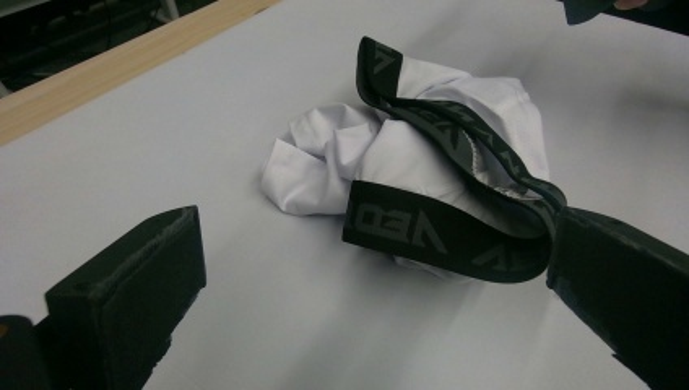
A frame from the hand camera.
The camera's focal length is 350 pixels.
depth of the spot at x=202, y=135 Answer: approx. 28.8 centimeters
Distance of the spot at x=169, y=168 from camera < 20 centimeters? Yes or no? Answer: no
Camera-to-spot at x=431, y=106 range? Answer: approx. 21.8 centimeters
